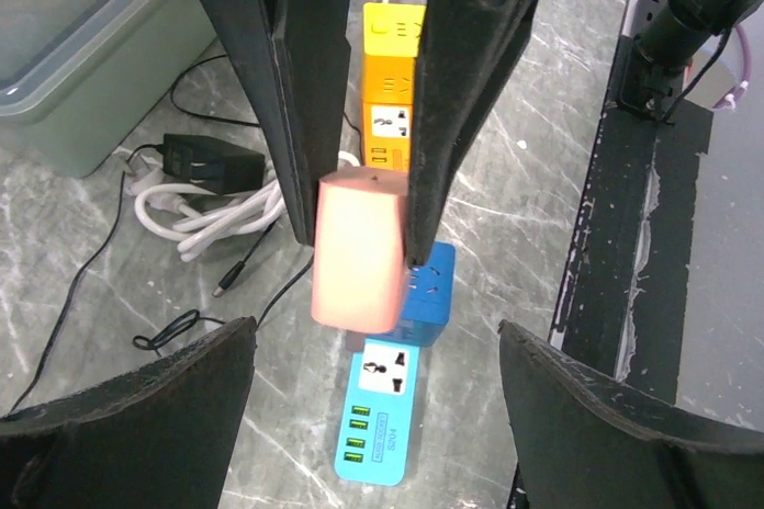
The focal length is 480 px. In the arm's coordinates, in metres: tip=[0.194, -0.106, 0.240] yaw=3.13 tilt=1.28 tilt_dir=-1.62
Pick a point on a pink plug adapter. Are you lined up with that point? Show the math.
Pink plug adapter: at (361, 273)
Spot straight below the gripper: (377, 321)
Offset right in the image: about -0.007 m
Offset up in the image: about 0.008 m
Image right, in the arm's axes = (cos(yaw), sin(yaw)) = (cos(3.13), sin(3.13)) = (-1.000, 0.012)
Image up, in the arm's axes = (-sin(yaw), cos(yaw)) = (-0.012, -1.000)
Move = offset right * image right + offset up * image up = -0.007 * (-1.000, 0.012) + 0.008 * (-0.012, -1.000) = (0.007, -0.008) m
New position = tip + move = (0.194, -0.106) + (0.007, -0.008) = (0.201, -0.114) m
Length of the move = sqrt(0.007^2 + (-0.008)^2) = 0.011 m
Lined up (within 0.02 m)? 0.011 < 0.02, so yes
